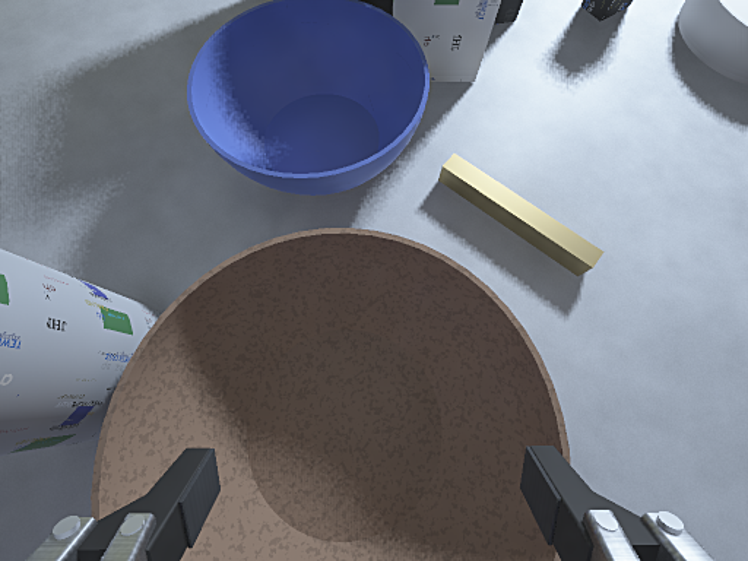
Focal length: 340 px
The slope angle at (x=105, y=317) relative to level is 90°.
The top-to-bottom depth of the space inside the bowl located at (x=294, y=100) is 1.9 inches.
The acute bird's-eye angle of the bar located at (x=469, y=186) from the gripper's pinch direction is 41°.
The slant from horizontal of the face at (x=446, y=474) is 35°.
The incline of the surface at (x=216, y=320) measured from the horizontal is 59°.
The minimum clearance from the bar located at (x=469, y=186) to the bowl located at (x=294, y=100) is 1.1 inches.
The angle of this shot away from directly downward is 19°.
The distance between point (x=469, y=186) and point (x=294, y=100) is 5.6 inches.
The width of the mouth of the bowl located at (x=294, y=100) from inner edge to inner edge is 5.1 inches.
